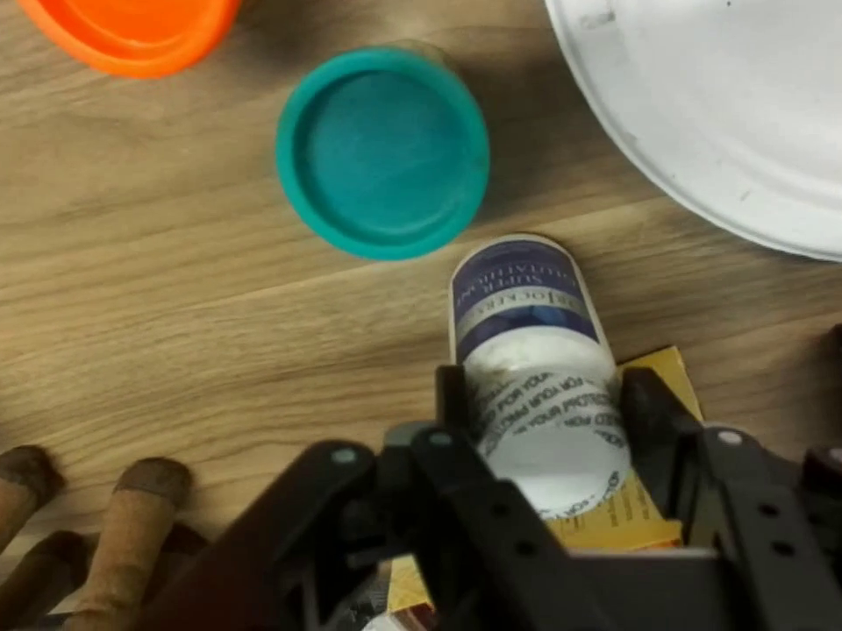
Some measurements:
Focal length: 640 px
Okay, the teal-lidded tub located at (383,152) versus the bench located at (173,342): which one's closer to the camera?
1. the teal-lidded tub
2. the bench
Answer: 1.
